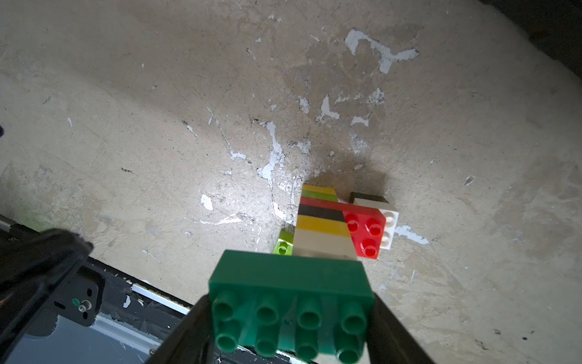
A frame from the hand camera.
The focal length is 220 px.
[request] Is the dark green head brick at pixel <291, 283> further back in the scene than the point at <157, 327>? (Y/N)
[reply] N
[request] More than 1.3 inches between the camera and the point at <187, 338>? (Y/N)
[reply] Y
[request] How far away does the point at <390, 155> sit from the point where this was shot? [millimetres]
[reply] 203
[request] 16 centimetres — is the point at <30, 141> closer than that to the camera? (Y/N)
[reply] N
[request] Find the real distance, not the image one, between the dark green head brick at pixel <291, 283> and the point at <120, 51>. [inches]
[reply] 10.0
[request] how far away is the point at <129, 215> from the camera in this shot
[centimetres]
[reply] 24.1
